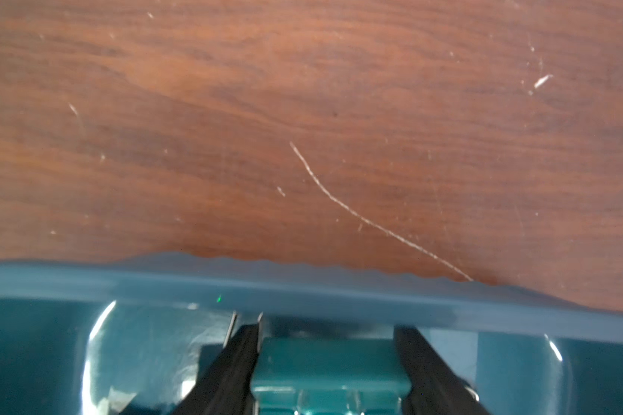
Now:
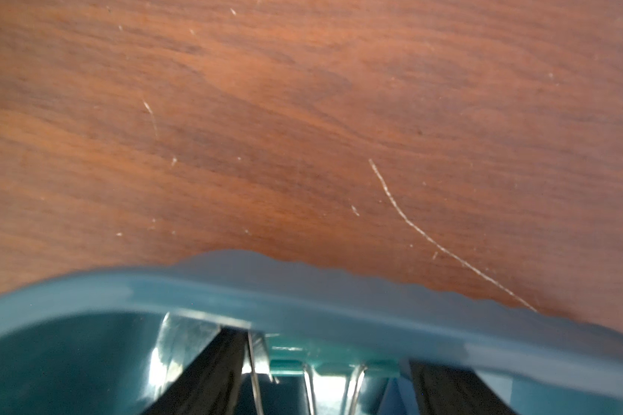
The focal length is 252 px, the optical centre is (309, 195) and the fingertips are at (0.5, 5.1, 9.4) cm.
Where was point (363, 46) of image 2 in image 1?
[275, 39]
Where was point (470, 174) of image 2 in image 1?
[386, 149]
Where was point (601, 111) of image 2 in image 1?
[500, 83]
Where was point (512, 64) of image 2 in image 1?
[415, 46]
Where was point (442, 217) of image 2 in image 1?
[363, 191]
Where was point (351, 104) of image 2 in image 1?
[269, 93]
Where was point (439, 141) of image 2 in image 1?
[354, 120]
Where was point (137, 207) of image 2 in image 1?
[69, 205]
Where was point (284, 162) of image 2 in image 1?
[209, 151]
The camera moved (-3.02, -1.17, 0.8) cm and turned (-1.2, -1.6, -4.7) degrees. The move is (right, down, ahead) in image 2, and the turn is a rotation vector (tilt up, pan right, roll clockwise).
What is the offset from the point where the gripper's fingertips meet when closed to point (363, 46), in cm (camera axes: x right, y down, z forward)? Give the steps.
In image 1: (275, 39)
Lens distortion: small
Without the rotation = (275, 39) rotated by (1.2, 1.6, 4.7) degrees = (295, 30)
Disparity in x = 295 − 363 = -68 px
Pixels from centre = 295 − 309 = -14 px
Depth = (focal length × move right − pixels from centre × move ahead) / disparity = (252 × (-3.02) − (-14) × 0.8) / (-68) = (-761.04 − (-11.2)) / (-68) = -749.84 / (-68) = 11.0 cm
Right of the camera ≈ 2.4 cm
Down from the camera ≈ -6.1 cm
Offset = (right, down, depth) − fingertips = (2.4, -6.1, 11.0) − (0.5, 5.1, 9.4) = (1.9, -11.2, 1.6) cm
Between the fingers? no
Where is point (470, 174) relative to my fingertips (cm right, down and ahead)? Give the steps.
In image 1: (386, 149)
Lens distortion: small
Without the rotation = (386, 149) rotated by (1.2, 1.6, 4.7) degrees = (398, 150)
Disparity in x = 398 − 470 = -72 px
Pixels from centre = 398 − 309 = 89 px
Depth = (focal length × move right − pixels from centre × move ahead) / disparity = (252 × (-3.02) − 89 × 0.8) / (-72) = (-761.04 − 71.2) / (-72) = -832.24 / (-72) = 11.6 cm
Right of the camera = (x − centre x) × depth / focal length = (470 − 309) × 11.6 / 252 = 7.4 cm
Down from the camera = (y − centre y) × depth / focal length = (174 − 195) × 11.6 / 252 = -1.0 cm
Offset = (right, down, depth) − fingertips = (7.4, -1.0, 11.6) − (0.5, 5.1, 9.4) = (6.9, -6.1, 2.2) cm
Between the fingers? no
